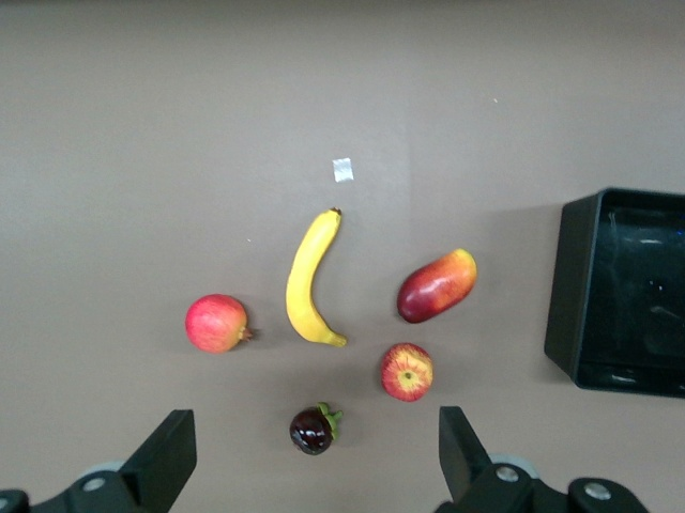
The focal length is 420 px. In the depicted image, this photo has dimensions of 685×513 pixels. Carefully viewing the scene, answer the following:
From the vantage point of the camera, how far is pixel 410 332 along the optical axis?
1.926 feet

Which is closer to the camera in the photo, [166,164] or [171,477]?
[171,477]

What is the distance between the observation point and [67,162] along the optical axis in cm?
57.4

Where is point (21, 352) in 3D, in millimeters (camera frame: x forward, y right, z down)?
(595, -469, 132)

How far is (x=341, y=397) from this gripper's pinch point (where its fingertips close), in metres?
0.451

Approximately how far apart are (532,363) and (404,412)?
19.6cm

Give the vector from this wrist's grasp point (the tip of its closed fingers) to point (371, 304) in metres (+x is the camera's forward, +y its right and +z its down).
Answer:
(0.421, 0.047, -0.002)

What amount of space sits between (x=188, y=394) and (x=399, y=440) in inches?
12.31

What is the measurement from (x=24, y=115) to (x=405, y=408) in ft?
2.210

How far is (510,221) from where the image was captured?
574 mm

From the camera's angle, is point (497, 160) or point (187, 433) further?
point (497, 160)

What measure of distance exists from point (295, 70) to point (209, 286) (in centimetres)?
32.3

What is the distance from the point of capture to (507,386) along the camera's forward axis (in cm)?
59.1

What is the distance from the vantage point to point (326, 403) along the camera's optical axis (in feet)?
1.957

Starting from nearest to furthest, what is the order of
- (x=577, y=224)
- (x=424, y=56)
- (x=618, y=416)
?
(x=577, y=224) → (x=424, y=56) → (x=618, y=416)

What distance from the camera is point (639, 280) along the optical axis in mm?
578

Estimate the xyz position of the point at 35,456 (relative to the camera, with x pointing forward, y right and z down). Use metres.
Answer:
(0.607, -0.457, 0.289)

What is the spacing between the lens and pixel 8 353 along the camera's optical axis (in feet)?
1.955

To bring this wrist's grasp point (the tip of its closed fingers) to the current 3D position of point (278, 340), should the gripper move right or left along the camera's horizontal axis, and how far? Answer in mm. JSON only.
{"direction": "left", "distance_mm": 85}

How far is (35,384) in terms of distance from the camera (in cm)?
59.9

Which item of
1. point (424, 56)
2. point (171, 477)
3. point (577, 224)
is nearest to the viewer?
point (171, 477)

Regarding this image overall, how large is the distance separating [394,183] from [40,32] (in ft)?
1.718

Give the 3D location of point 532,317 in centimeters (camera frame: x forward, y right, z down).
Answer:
(58.4, 26.4, 8.0)

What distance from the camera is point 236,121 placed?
0.567m

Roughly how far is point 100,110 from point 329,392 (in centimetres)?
50.8

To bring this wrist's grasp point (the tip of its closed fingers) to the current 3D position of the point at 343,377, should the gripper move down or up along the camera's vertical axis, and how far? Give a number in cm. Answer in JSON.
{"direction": "down", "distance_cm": 10.5}
